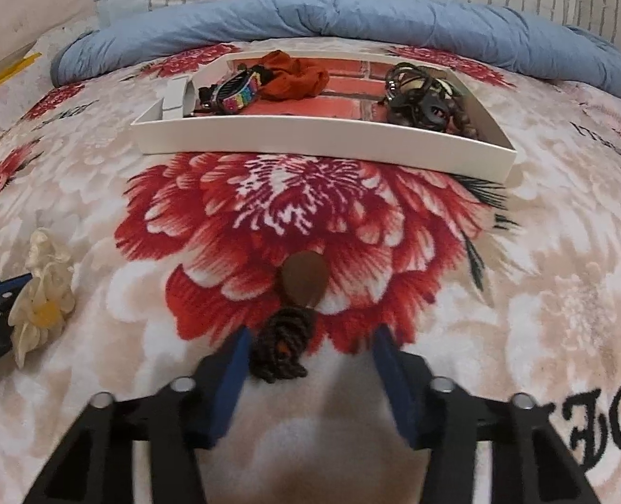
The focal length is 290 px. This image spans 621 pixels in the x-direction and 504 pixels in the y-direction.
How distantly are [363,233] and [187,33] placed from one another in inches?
30.48

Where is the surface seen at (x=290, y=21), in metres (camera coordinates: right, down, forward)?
(-0.050, -0.567, 0.547)

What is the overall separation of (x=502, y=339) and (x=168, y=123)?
0.905 feet

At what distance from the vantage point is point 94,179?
0.702 feet

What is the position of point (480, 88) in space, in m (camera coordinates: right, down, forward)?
(0.244, -0.236, 0.316)

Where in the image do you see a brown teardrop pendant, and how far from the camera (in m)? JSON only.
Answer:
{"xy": [304, 279], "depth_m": 0.139}

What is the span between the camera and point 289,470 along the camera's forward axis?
88 mm

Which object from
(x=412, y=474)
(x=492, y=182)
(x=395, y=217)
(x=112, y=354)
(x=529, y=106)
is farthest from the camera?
(x=529, y=106)

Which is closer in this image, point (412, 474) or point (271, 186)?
point (412, 474)

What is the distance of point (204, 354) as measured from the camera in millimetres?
119

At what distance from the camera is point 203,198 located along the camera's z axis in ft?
0.607

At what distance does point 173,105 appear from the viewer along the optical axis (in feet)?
0.733

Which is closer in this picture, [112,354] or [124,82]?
[112,354]

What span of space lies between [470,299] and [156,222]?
197 mm

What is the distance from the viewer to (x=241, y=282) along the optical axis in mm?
145

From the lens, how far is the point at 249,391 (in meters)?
0.110

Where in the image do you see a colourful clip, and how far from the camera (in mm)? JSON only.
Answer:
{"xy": [237, 88], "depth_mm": 251}

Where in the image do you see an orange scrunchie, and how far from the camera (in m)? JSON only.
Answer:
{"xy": [293, 74], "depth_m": 0.275}

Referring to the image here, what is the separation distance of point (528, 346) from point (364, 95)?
0.297 meters

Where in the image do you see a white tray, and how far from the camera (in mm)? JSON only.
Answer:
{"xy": [310, 145], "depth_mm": 208}

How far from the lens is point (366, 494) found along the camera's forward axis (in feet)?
0.264
